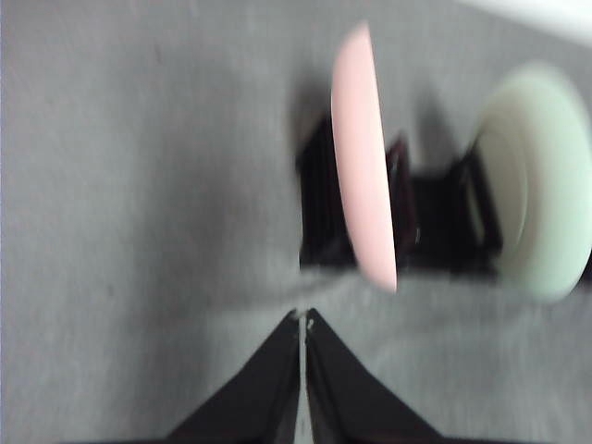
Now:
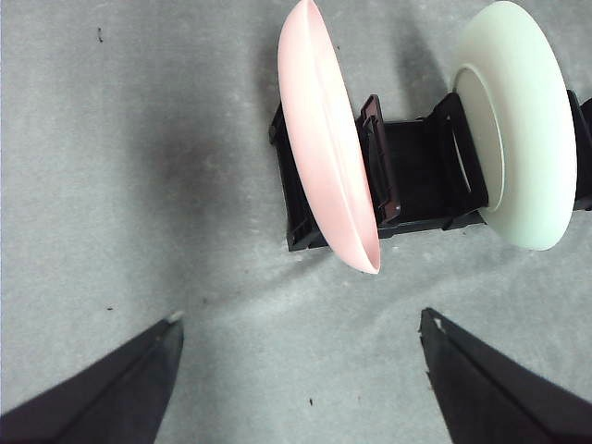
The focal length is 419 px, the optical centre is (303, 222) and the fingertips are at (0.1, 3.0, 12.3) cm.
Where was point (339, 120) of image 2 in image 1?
[379, 142]
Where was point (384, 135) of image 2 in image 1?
[407, 175]
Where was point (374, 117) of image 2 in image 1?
[399, 157]
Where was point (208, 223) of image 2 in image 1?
[225, 230]
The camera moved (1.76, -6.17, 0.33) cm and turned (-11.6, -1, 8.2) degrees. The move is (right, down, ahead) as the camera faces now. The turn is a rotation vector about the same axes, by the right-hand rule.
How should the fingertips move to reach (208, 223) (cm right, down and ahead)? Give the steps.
In image 1: (225, 230)
Lens distortion: small
Corrected for the turn = (225, 230) rotated by (11.6, 1, -8.2) degrees = (227, 155)
Shift in y = 155 - 223 = -68 px
Pixels from centre = 155 - 222 = -67 px
Depth = (focal length * move down - pixels from centre * move ahead) / shift = (419 * (-6.17) - (-67) * 0.33) / (-68) = (-2585.23 - (-22.11)) / (-68) = -2563.12 / (-68) = 37.7 cm
Right of the camera = (x - centre x) * depth / focal length = (208 - 303) * 37.7 / 419 = -8.5 cm
Down from the camera = (y - centre y) * depth / focal length = (223 - 222) * 37.7 / 419 = 0.1 cm
From the fingertips = (right, down, depth) - fingertips = (-8.5, 0.1, 37.7) - (0.1, 3.0, 12.3) = (-8.6, -2.9, 25.4) cm
Between the fingers? no
